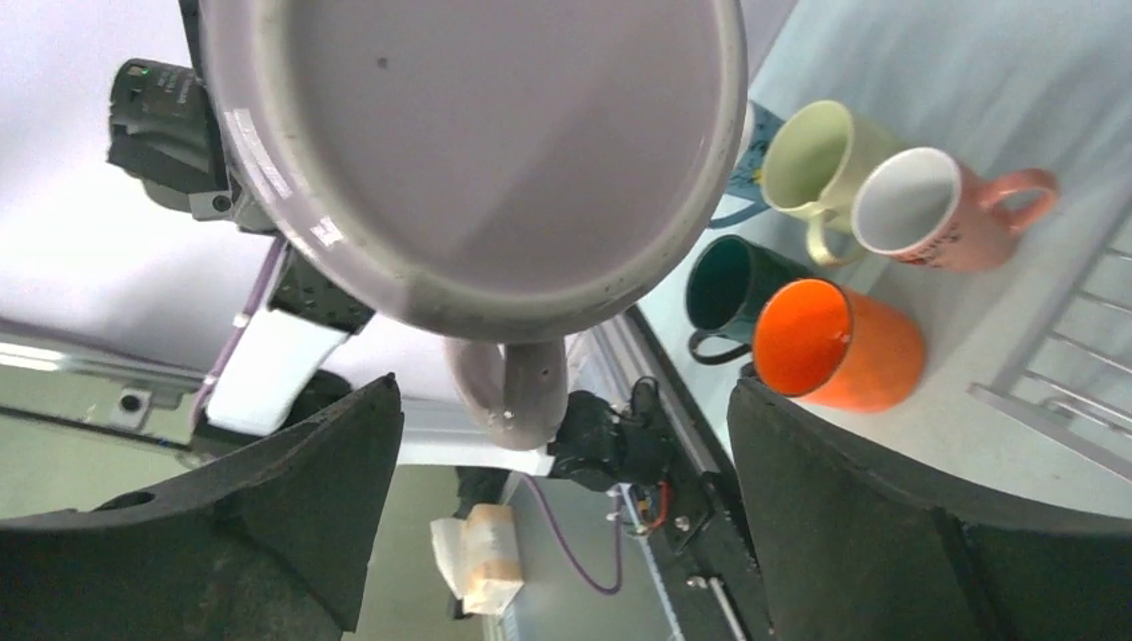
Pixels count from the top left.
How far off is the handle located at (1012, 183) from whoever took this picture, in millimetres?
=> About 313 mm from the camera.
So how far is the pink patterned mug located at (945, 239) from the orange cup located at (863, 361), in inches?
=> Looks like 3.5 in.
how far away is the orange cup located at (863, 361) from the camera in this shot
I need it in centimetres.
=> I'd say 37.4 cm.
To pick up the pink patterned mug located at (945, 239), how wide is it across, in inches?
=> 2.5 in, roughly.
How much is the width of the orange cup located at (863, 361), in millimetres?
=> It measures about 77 mm.
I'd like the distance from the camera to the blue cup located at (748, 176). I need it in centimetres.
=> 49.3 cm, roughly.
